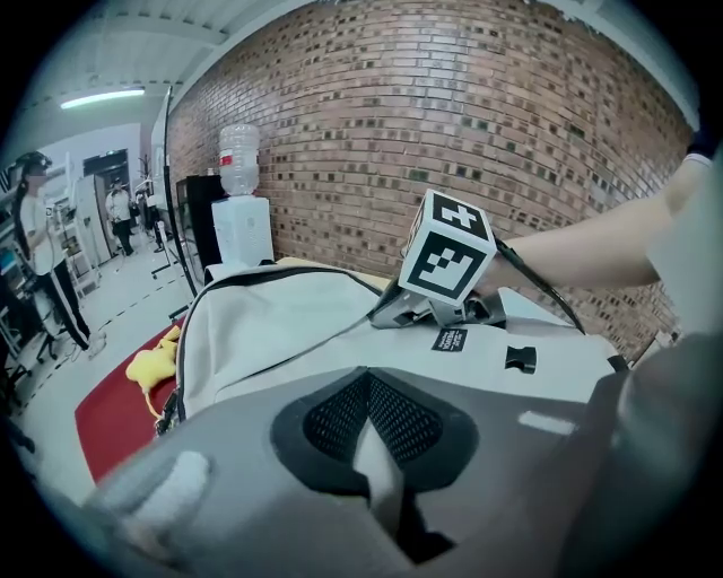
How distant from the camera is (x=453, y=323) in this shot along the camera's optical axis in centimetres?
17.0

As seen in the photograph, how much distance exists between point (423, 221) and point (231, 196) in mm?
1260

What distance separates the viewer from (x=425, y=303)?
6.84 inches

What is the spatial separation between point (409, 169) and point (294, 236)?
0.868 m

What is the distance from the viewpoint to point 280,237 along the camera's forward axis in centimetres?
121.1

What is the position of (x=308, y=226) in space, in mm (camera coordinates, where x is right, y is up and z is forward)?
(-359, 394, 1068)

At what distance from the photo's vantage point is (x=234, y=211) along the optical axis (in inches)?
30.84

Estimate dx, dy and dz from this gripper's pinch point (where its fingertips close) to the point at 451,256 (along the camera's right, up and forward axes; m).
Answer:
(0.060, 0.076, 0.012)

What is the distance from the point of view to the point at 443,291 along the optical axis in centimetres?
14.3

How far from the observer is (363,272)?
3.521 feet

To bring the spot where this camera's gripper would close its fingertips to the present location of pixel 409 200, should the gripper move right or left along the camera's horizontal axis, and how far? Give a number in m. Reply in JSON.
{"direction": "right", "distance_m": 0.222}

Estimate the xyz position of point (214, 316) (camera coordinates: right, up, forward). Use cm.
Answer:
(-16.0, -3.3, 14.7)

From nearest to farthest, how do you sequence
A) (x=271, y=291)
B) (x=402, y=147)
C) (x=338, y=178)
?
1. (x=271, y=291)
2. (x=402, y=147)
3. (x=338, y=178)

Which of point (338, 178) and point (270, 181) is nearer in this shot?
point (338, 178)

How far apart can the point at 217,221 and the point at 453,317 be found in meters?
1.334

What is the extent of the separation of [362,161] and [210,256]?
1.426 meters

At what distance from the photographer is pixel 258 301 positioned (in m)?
0.199

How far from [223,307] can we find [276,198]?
1.204 meters

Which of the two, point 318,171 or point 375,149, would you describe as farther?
point 318,171

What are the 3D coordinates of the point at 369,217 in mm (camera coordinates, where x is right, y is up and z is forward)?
(38, 375, 895)

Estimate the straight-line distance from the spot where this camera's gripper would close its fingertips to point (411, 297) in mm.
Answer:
97

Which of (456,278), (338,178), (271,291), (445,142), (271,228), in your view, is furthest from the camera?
(271,228)

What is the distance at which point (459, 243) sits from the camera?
0.374 feet

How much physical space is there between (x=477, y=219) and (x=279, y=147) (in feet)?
4.266

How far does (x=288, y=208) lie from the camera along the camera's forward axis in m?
1.061

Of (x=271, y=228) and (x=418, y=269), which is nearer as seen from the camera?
(x=418, y=269)
